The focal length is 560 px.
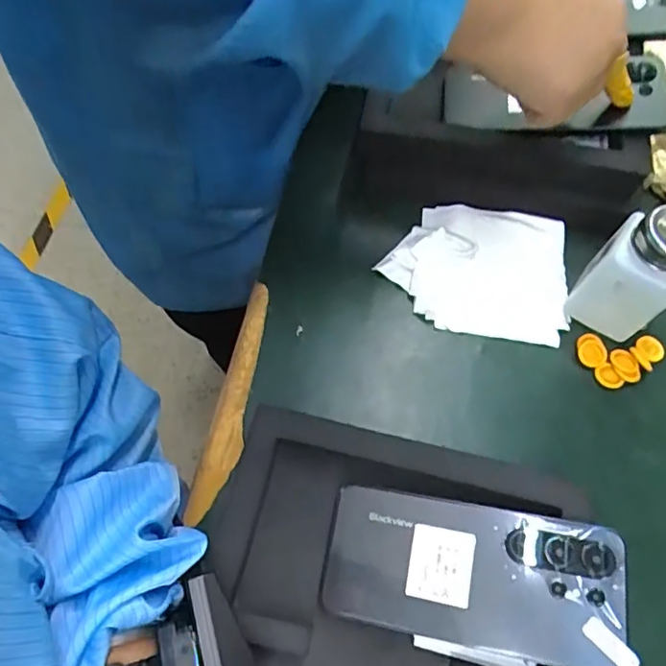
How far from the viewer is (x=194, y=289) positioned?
27.37 inches

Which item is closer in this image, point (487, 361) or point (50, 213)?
point (487, 361)

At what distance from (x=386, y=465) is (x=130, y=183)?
348 millimetres

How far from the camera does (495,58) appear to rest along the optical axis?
1.125ft

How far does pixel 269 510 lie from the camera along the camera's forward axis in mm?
352

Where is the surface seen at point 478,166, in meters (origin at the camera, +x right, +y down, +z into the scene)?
(0.114, -0.130, 0.437)

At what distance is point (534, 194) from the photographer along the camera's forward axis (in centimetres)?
45.1

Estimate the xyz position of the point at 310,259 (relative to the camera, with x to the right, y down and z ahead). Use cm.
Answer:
(-1.9, -6.2, 47.4)

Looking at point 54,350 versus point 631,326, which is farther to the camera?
point 631,326

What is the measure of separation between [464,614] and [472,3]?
1.136 feet

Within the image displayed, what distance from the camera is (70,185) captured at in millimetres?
538

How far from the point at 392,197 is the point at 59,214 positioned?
90.7 centimetres

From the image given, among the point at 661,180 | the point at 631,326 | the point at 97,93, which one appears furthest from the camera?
the point at 661,180

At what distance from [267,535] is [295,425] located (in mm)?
70

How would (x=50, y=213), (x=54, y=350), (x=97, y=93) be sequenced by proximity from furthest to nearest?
(x=50, y=213) → (x=97, y=93) → (x=54, y=350)

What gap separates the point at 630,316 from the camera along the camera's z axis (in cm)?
39.5

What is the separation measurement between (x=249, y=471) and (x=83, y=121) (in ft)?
0.914

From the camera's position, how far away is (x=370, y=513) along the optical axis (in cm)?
34.7

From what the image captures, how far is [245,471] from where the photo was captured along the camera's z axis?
1.195 feet

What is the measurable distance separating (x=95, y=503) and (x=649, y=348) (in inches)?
15.62

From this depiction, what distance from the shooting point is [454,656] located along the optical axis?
0.328m

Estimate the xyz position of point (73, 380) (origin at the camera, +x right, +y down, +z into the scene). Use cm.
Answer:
(-12.3, 2.3, 26.5)
